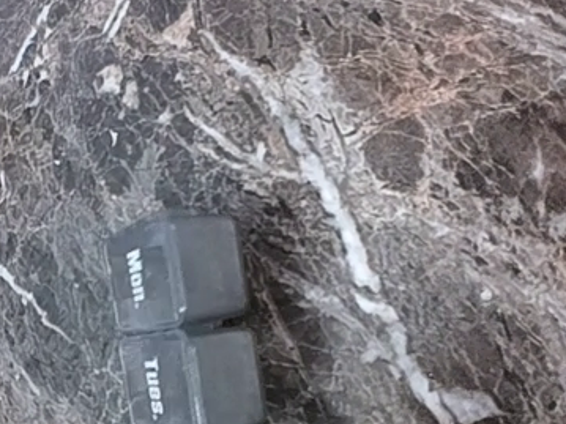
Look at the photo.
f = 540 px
Input: Which sits further from the lens, the spot at pixel 65,352 or the spot at pixel 412,227?
Output: The spot at pixel 65,352 is further away.
Input: Is the spot at pixel 197,287 out past 15 cm from the camera?
Output: no
Input: Which of the spot at pixel 335,287 or the spot at pixel 30,133 is the shorter distance from the camera?
Output: The spot at pixel 335,287, by the look of it.
Input: Camera-to-spot at pixel 394,142 range?
Output: It's roughly 12.6 cm from the lens.
Input: Camera-to-spot at pixel 451,293 range?
Output: It's roughly 11.6 cm from the lens.
